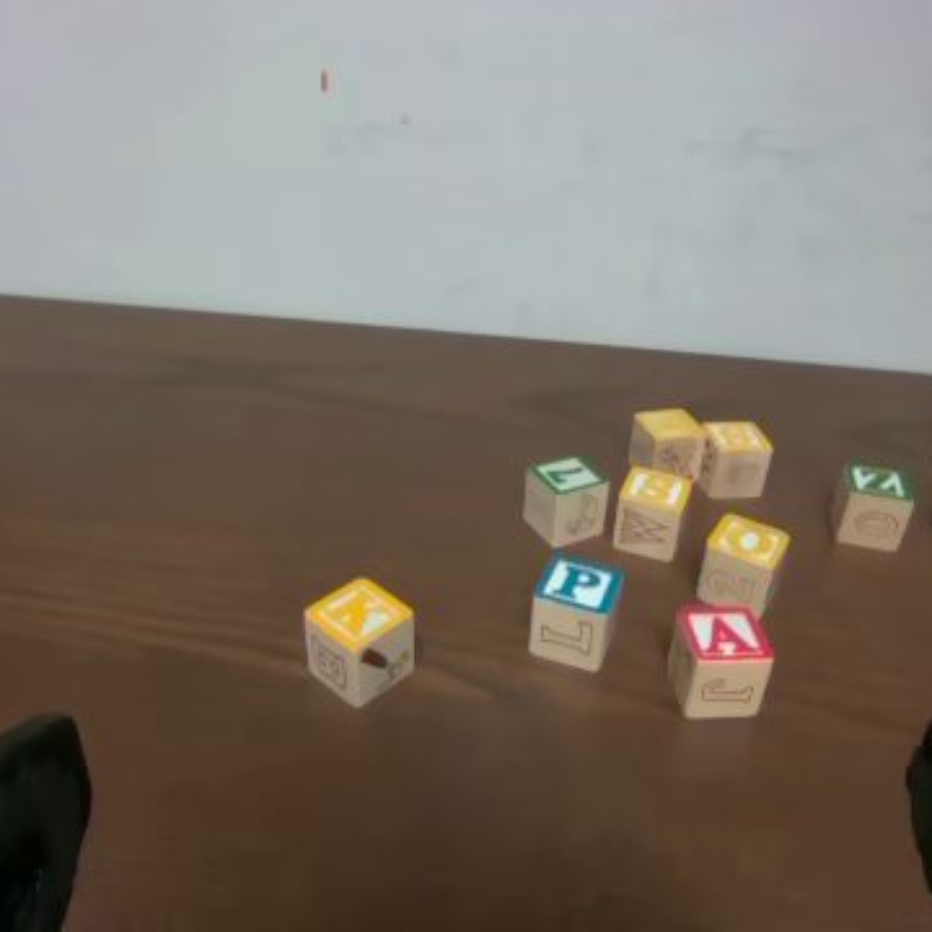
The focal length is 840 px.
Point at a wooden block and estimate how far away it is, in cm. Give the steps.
Pixel: (358, 622)
Opposite edges: (312, 670), (409, 611)
Apparent span = √((409 - 312)² + (670 - 611)²) = 114 px
Real span ≈ 4.5 cm
Depth = focal length · real span / apparent span = 840 · 4.5 / 114 = 33.2 cm
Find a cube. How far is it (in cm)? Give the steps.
Pixel: (576, 599)
Opposite edges: (563, 662), (585, 564)
Apparent span = √((585 - 563)² + (662 - 564)²) = 100 px
Real span ≈ 4.0 cm
Depth = focal length · real span / apparent span = 840 · 4.0 / 100 = 33.6 cm
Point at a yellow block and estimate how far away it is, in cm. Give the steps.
Pixel: (754, 542)
Opposite edges: (715, 528), (784, 552)
Apparent span = √((784 - 715)² + (552 - 528)²) = 73 px
Real span ≈ 3.0 cm
Depth = focal length · real span / apparent span = 840 · 3.0 / 73 = 34.5 cm
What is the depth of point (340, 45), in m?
0.537
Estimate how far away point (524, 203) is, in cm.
57.5
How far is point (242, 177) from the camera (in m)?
0.588
